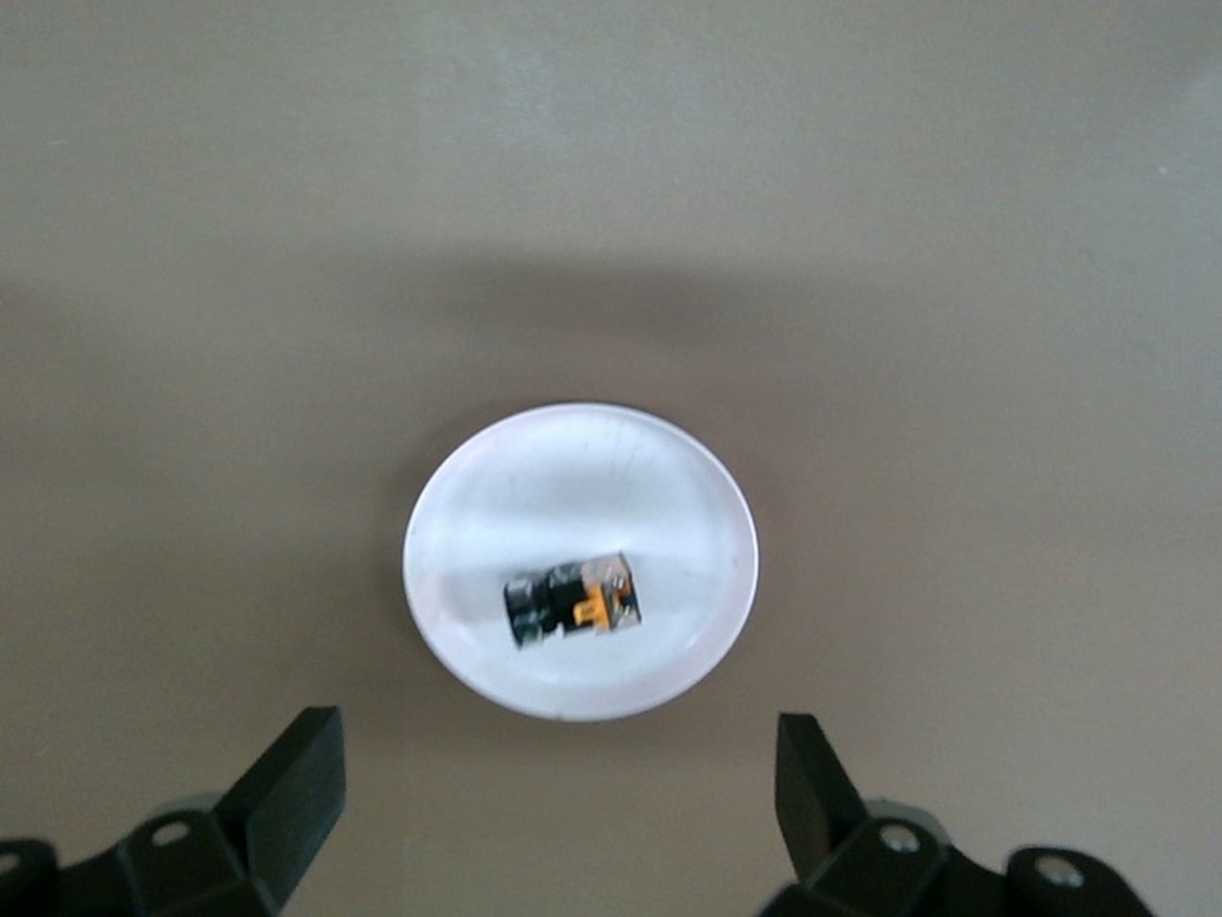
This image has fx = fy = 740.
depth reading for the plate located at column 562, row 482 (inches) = 15.4
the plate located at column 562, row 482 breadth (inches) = 7.3
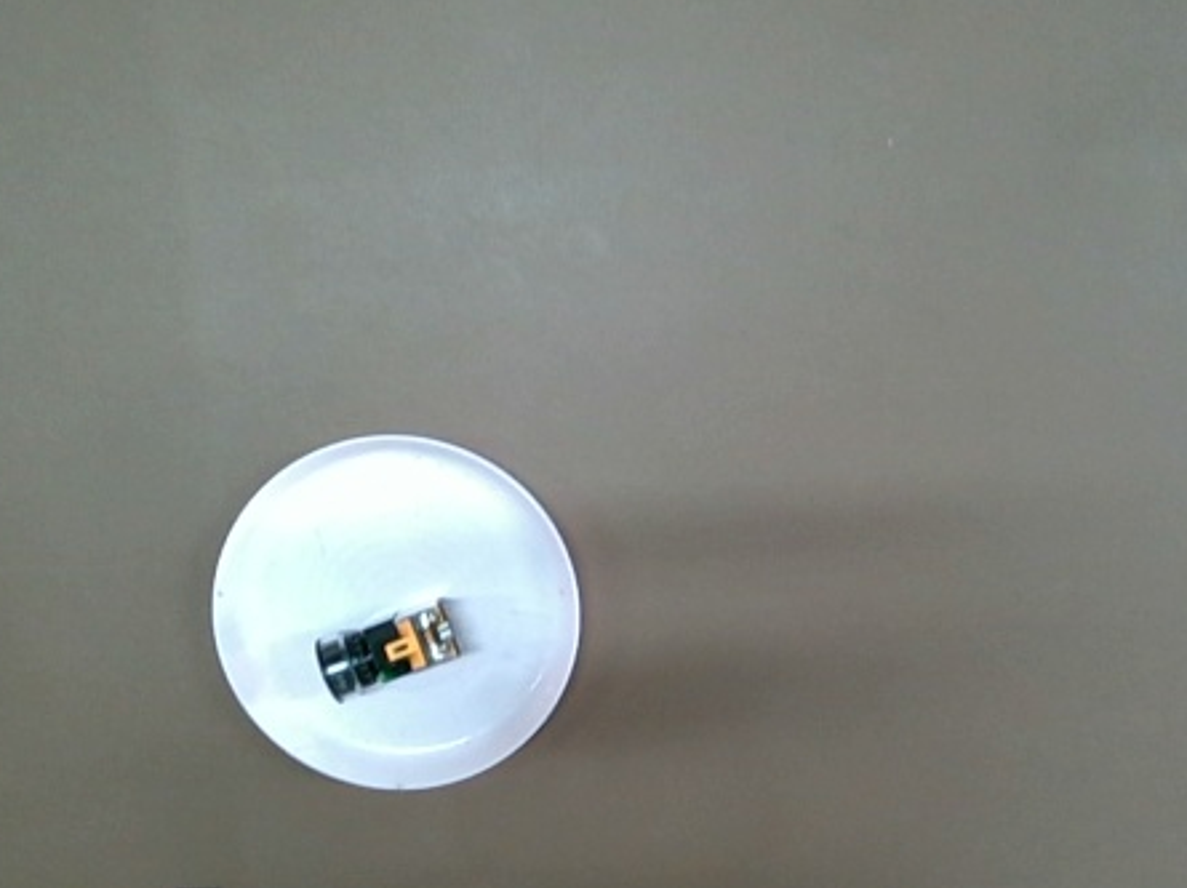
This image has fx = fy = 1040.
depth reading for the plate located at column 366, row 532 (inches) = 21.0
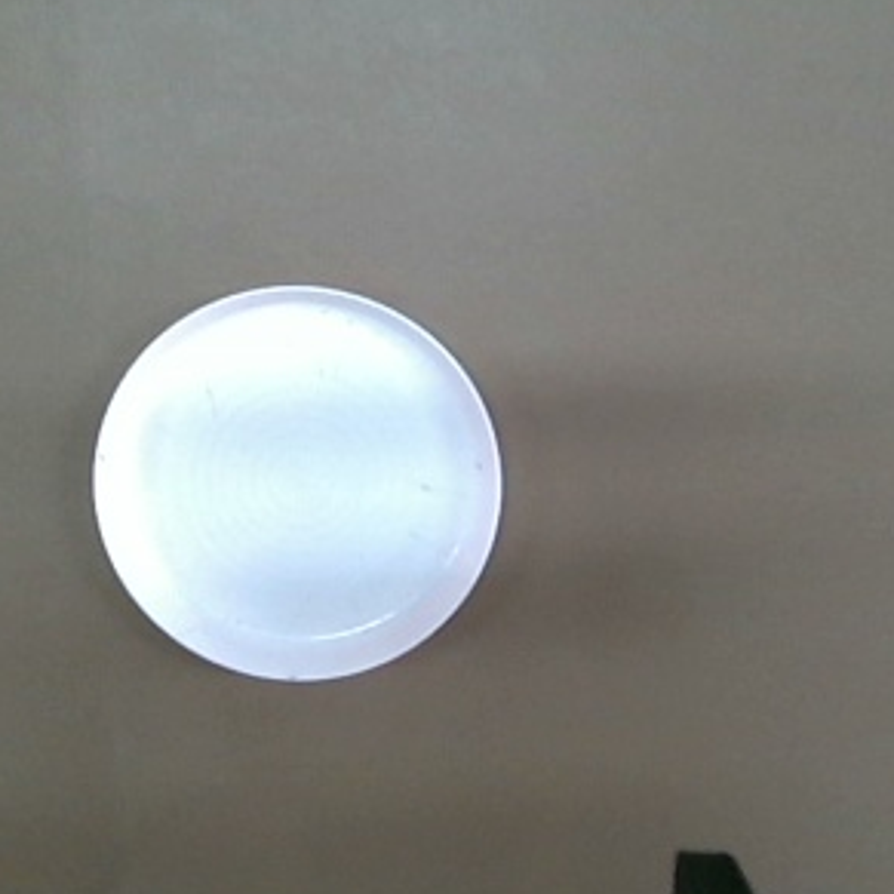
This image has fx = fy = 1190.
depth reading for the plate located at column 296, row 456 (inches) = 21.9
